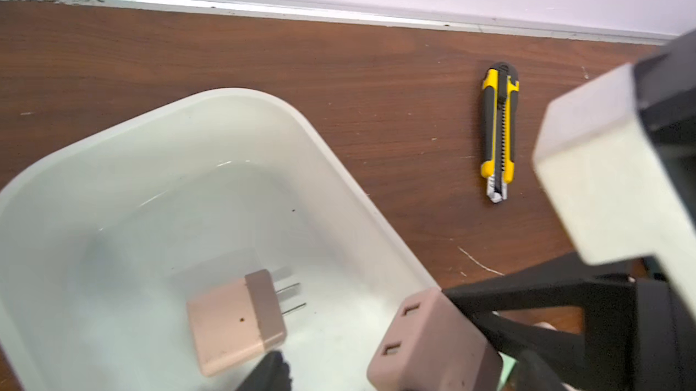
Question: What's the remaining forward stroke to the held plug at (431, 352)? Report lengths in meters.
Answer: roughly 0.031 m

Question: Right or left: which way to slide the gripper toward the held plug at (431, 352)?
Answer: right

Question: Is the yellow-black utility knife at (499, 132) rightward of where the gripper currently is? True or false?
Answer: true

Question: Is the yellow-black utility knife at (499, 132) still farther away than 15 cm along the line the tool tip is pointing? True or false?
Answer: true

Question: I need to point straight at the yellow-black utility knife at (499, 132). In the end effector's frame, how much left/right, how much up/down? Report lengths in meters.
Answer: right: 0.102 m, down: 0.065 m

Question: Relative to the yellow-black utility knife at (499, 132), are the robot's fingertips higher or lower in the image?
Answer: lower

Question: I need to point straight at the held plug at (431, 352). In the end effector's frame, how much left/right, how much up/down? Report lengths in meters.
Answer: right: 0.013 m, down: 0.041 m

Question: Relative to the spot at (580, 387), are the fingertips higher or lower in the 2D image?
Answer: higher

